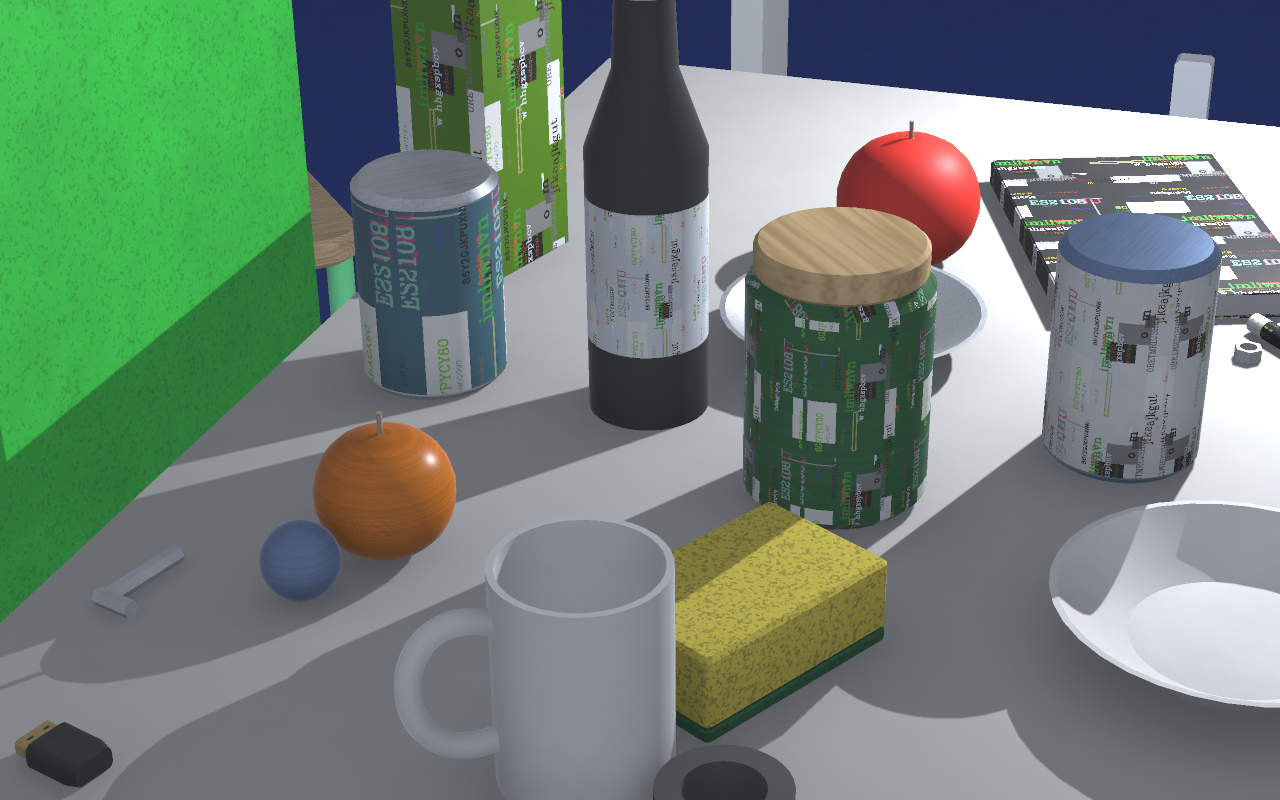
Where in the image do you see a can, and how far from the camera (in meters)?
(1130, 346), 0.985 meters

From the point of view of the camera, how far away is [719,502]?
1.012m

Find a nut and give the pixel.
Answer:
(1248, 352)

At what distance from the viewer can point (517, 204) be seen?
4.024ft

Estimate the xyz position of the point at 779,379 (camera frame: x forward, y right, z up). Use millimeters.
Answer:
(959, 61, 9)

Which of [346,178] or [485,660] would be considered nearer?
[485,660]

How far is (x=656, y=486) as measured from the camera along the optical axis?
3.365 feet

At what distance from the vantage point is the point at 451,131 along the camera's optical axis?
3.935 feet

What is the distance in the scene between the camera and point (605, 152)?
101.5 centimetres

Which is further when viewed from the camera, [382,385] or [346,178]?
[346,178]

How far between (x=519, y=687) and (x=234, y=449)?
327 mm

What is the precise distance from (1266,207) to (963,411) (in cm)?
33.4

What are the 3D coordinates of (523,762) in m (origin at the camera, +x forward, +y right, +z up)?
(0.801, -0.043, -0.133)

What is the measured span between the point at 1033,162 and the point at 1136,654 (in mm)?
515

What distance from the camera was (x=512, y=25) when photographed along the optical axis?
3.868ft

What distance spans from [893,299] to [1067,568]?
5.36 inches

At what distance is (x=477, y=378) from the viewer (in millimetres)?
1105

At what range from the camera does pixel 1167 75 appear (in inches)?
156.29

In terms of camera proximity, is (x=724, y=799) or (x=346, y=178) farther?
(x=346, y=178)
